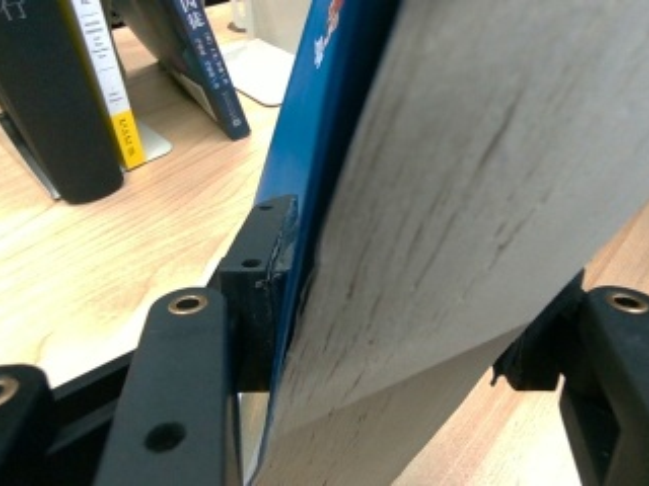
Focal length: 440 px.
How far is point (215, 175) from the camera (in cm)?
29.3
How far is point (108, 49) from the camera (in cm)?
24.3
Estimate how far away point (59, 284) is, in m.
0.221
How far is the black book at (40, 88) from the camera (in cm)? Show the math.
Actual size ≈ 4.6 cm
Edges: (3, 111), (83, 63)
Apparent size = √((83 - 3)² + (111 - 63)²) = 93 px
Depth = focal length × actual size / apparent size = 440 × 4.6 / 93 = 21.8 cm
